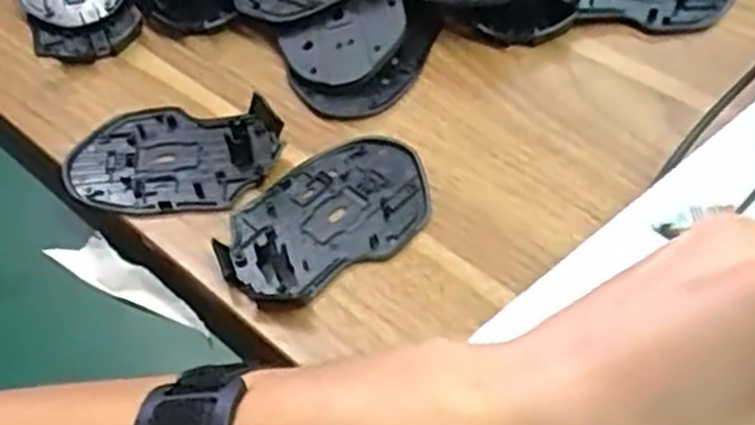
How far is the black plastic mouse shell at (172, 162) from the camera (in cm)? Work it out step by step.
Endpoints: (62, 177), (281, 146)
Actual span ≈ 11.9 cm
Apparent span = sqrt((281 - 62)^2 + (177 - 146)^2) = 221 px
Focal length ≈ 850 px
Distance from the camera = focal length * actual span / apparent span = 850 * 11.9 / 221 = 45.8 cm
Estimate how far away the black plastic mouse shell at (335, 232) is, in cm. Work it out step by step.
Endpoints: (222, 276), (423, 168)
Actual span ≈ 11.3 cm
Apparent span = sqrt((423 - 222)^2 + (276 - 168)^2) = 228 px
Distance from the camera = focal length * actual span / apparent span = 850 * 11.3 / 228 = 42.1 cm
